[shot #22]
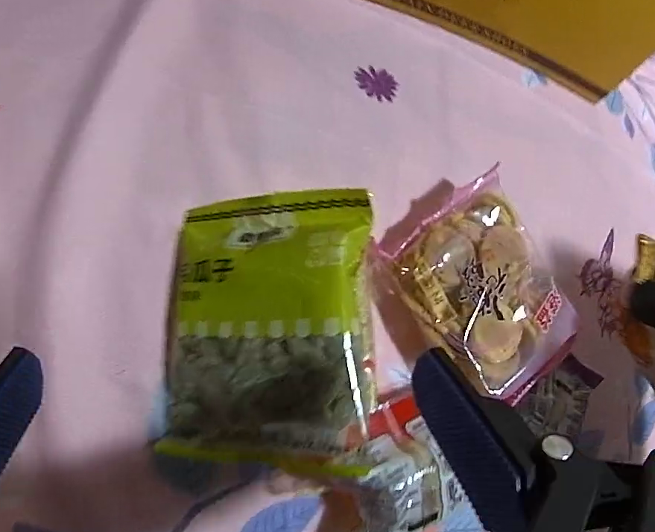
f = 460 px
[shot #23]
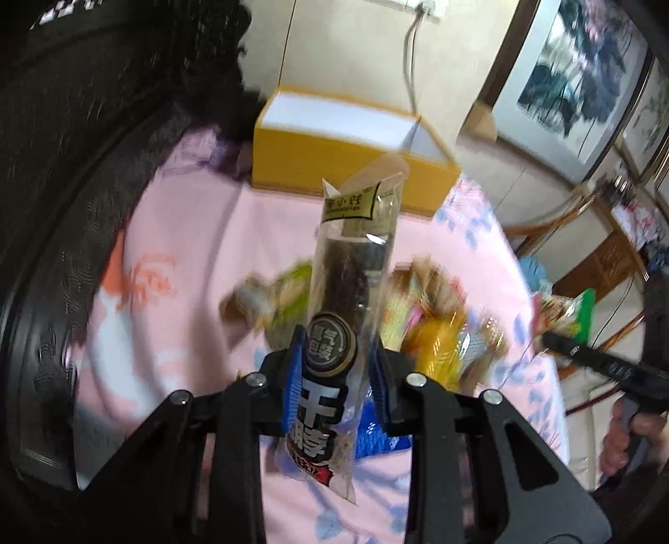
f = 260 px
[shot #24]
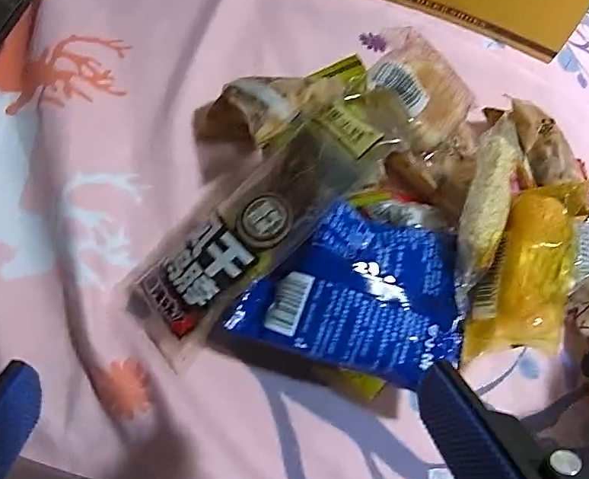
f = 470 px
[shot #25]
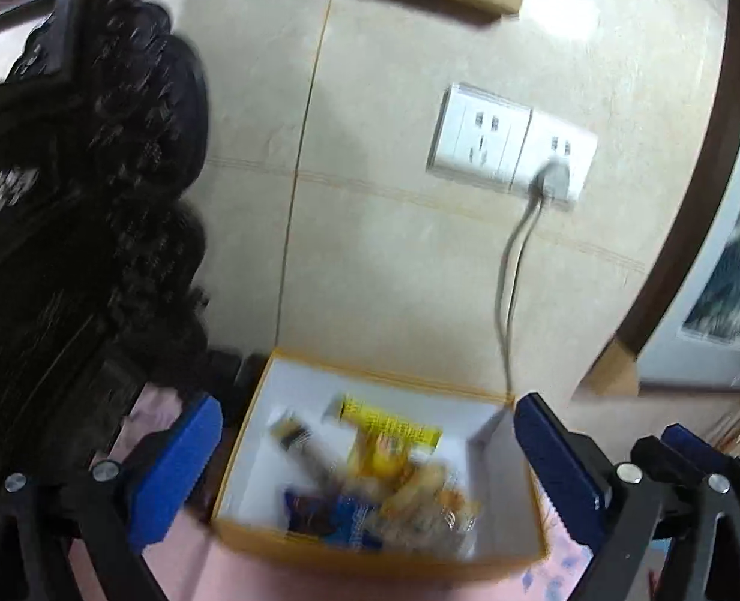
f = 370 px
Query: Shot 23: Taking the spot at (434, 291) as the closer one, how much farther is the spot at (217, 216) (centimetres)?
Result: 4.9 cm
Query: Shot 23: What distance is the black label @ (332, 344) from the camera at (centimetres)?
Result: 9.7 cm
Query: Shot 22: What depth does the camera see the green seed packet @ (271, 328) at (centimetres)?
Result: 15.6 cm
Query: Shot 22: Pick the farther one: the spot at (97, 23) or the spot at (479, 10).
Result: The spot at (479, 10)
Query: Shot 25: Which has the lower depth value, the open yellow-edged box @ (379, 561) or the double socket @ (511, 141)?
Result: The open yellow-edged box
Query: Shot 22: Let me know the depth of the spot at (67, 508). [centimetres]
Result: 14.0 cm
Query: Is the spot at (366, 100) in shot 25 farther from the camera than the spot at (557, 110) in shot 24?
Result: No
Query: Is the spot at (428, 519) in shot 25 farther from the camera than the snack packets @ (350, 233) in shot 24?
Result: Yes
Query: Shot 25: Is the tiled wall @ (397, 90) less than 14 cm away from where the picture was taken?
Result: No
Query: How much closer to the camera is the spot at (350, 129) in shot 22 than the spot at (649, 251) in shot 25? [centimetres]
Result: 15.6 cm
